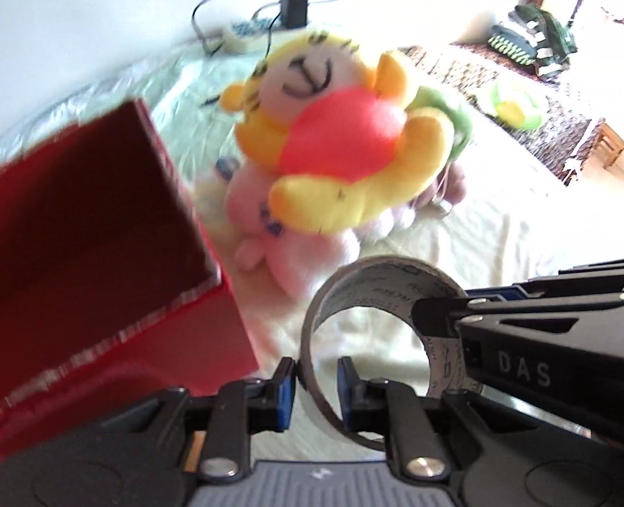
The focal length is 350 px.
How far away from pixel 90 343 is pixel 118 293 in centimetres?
5.1

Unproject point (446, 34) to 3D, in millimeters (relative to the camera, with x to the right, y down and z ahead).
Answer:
(407, -692, 884)

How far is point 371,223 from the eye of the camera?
280 mm

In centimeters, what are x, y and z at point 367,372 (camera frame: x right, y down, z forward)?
(4.1, 8.8, 25.0)

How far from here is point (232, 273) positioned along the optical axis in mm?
295

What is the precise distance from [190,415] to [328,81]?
0.222 metres

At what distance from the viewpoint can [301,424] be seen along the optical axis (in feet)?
0.747

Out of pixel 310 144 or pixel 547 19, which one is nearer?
pixel 310 144

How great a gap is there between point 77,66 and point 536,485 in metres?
0.704

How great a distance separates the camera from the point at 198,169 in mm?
368

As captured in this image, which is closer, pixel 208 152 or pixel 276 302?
pixel 276 302

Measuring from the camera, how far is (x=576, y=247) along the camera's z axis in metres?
0.330

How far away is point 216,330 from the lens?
16.5cm

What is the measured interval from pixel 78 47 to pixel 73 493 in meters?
0.651

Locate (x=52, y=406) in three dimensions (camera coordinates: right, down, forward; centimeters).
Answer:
(-12.4, 6.9, 12.0)

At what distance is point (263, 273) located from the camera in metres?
0.296

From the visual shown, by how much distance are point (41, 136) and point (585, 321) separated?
0.640 m

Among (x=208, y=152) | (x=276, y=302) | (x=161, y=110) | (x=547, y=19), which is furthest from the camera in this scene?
(x=547, y=19)

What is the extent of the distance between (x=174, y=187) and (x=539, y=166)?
45.9 cm

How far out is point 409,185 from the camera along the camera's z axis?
22.9 cm

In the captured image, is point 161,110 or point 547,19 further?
point 547,19

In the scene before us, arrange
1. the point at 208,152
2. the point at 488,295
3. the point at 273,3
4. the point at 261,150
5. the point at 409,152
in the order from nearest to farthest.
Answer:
1. the point at 488,295
2. the point at 409,152
3. the point at 261,150
4. the point at 208,152
5. the point at 273,3

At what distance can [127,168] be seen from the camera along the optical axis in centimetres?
26.7
